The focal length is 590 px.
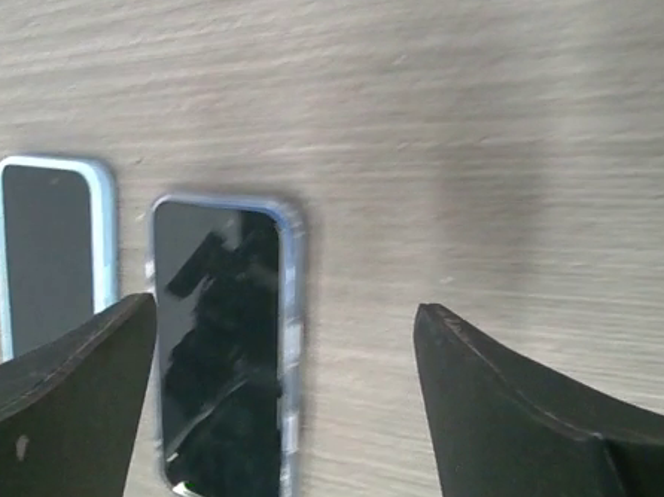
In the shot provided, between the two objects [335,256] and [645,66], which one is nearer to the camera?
[645,66]

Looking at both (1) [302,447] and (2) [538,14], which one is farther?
(1) [302,447]

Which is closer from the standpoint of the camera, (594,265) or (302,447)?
(594,265)

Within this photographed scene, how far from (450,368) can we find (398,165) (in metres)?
0.111

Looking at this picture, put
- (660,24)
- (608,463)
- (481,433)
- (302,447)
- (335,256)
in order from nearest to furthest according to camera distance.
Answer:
(608,463), (481,433), (660,24), (335,256), (302,447)

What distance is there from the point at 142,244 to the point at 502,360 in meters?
0.210

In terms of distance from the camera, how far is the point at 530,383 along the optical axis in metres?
0.094

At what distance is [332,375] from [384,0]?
0.147 meters

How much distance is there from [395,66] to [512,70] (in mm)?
41

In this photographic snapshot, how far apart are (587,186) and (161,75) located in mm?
178

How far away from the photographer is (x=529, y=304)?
207 mm

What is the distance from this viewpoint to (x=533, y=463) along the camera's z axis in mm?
81

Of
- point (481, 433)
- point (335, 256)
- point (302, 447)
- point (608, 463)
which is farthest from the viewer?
point (302, 447)

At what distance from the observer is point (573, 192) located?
0.195m

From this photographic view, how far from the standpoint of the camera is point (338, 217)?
23.1cm

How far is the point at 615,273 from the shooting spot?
194 mm

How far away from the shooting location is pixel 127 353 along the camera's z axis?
0.413 feet

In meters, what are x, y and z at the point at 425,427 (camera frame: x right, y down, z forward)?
(0.036, 0.070, 0.231)

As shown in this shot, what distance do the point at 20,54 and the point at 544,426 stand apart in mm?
307

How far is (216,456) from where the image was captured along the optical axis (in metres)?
0.266

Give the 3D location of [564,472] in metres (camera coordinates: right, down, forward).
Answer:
(0.028, 0.027, 0.072)

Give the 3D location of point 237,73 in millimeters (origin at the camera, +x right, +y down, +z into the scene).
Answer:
(-39, -72, 238)

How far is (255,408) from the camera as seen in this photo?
0.822 feet
